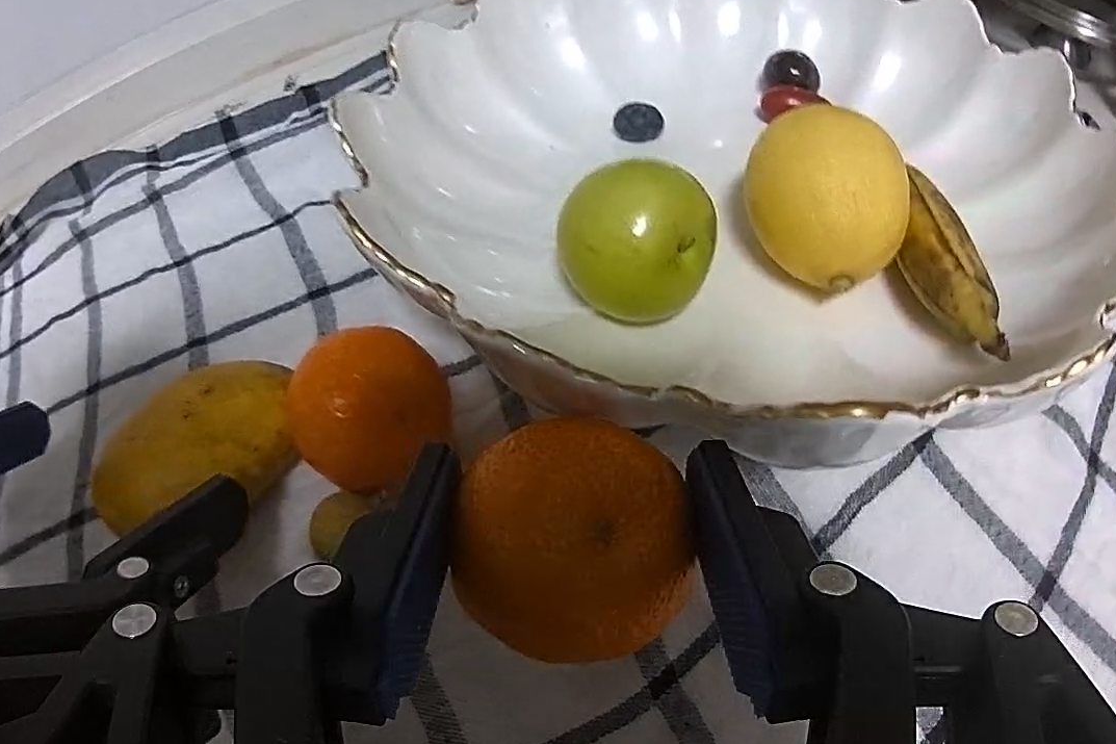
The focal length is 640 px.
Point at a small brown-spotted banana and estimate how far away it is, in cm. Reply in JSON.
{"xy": [940, 265], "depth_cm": 17.0}
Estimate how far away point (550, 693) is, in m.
0.131
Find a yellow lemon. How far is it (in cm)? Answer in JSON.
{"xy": [825, 186], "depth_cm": 17.6}
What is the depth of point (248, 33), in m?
0.385
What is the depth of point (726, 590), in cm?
8.6
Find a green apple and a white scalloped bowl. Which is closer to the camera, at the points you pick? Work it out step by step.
Green apple: pixel (641, 224), depth ≈ 17.5 cm
White scalloped bowl: pixel (496, 116), depth ≈ 26.4 cm
Comparison: 17.5 < 26.4
Closer to the camera: green apple
